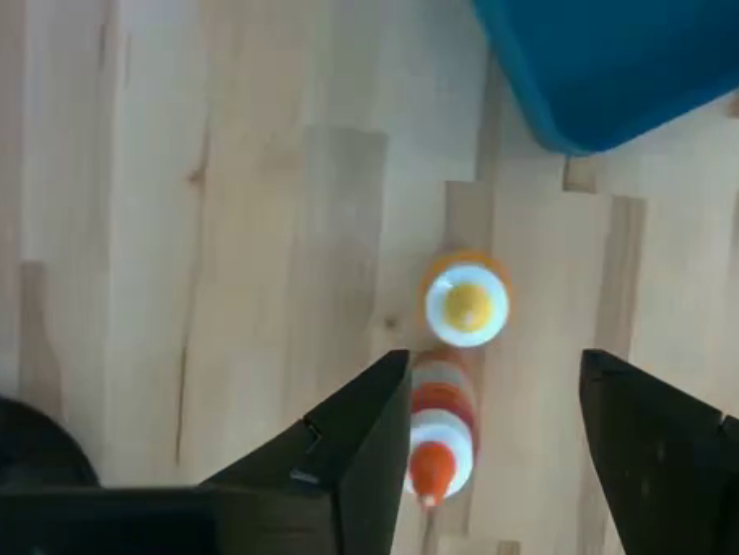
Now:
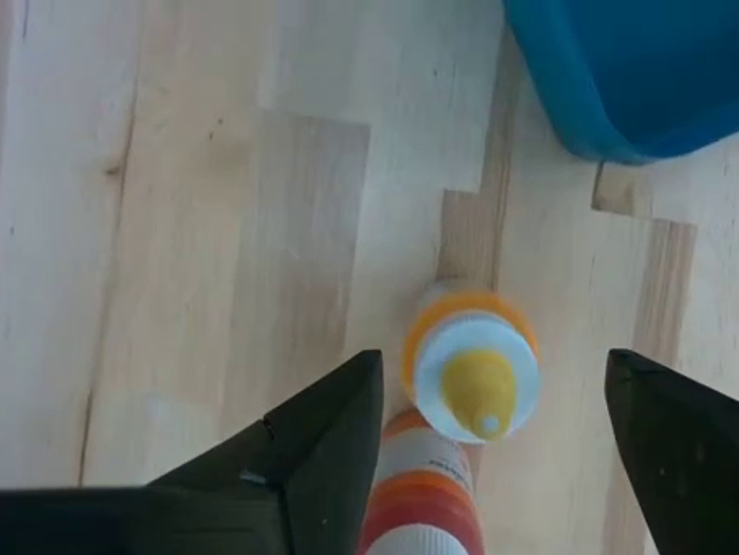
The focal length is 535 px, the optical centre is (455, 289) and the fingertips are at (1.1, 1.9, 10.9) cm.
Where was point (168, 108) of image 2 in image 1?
[234, 126]
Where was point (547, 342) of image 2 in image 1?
[533, 296]
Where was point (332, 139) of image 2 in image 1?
[358, 146]
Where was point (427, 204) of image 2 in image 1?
[433, 192]
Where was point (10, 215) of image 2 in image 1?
[122, 215]
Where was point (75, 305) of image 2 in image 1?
[171, 282]
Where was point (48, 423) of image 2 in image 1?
[154, 367]
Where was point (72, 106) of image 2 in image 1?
[163, 130]
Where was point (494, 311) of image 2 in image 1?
[490, 273]
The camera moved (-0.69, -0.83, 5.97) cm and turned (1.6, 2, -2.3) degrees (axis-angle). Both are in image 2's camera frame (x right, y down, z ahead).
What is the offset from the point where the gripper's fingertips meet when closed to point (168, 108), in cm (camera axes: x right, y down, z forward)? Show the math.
In image 1: (234, 126)
Lens distortion: small
Without the rotation = (234, 126) rotated by (-1.6, -2, 2.3) degrees = (220, 131)
Parallax in x = 220 - 168 = 52 px
Pixels from centre = 220 - 455 = -235 px
Depth = (focal length × move right - pixels from centre × move ahead) / parallax = (535 × (-0.69) - (-235) × 5.97) / 52 = (-369.15 - (-1402.95)) / 52 = 1033.8 / 52 = 19.9 cm
Right of the camera ≈ -10.9 cm
Down from the camera ≈ -6.8 cm
Offset = (right, down, depth) - fingertips = (-10.9, -6.8, 19.9) - (1.1, 1.9, 10.9) = (-12.0, -8.7, 9.0) cm
Between the fingers? no
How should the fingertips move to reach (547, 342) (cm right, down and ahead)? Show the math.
In image 1: (533, 296)
Lens distortion: small
Without the rotation = (533, 296) rotated by (-1.6, -2, 2.3) degrees = (513, 314)
Parallax in x = 513 - 547 = -34 px
Pixels from centre = 513 - 455 = 58 px
Depth = (focal length × move right - pixels from centre × move ahead) / parallax = (535 × (-0.69) - 58 × 5.97) / (-34) = (-369.15 - 346.26) / (-34) = -715.41 / (-34) = 21.0 cm
Right of the camera = (x - centre x) × depth / focal length = (547 - 455) × 21.0 / 535 = 3.6 cm
Down from the camera = (y - centre y) × depth / focal length = (342 - 289) × 21.0 / 535 = 2.1 cm
Offset = (right, down, depth) - fingertips = (3.6, 2.1, 21.0) - (1.1, 1.9, 10.9) = (2.5, 0.2, 10.1) cm
Between the fingers? no
